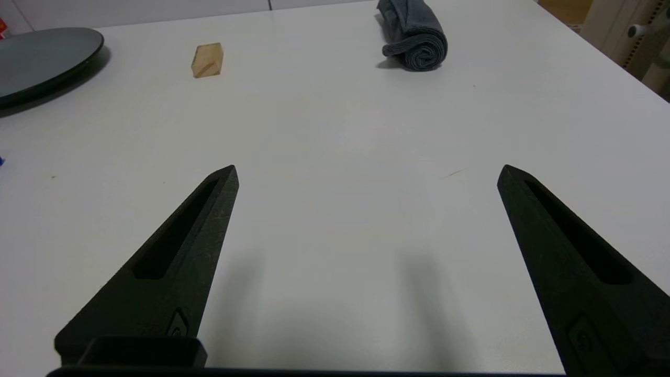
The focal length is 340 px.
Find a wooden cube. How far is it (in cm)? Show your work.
Pixel: (208, 59)
Edge pixels: (192, 62), (222, 57)
Apparent size = √((222 - 192)² + (62 - 57)²) = 30 px
Real size ≈ 3.9 cm
Distance from the camera = focal length × real size / apparent size = 340 × 3.9 / 30 = 44.2 cm
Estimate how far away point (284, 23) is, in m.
0.553
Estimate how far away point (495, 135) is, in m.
0.306
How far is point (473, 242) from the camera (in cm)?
22.7
